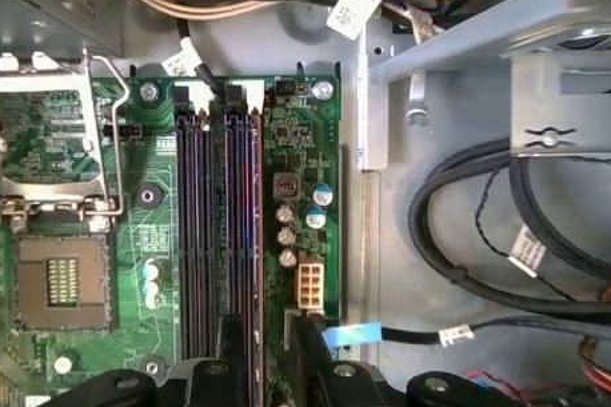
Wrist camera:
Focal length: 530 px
Is it untrue that the ram is not right of the open processor socket?
Answer: yes
Would shoving the open processor socket rightward bring it closer to the middle of the picture?
Answer: yes
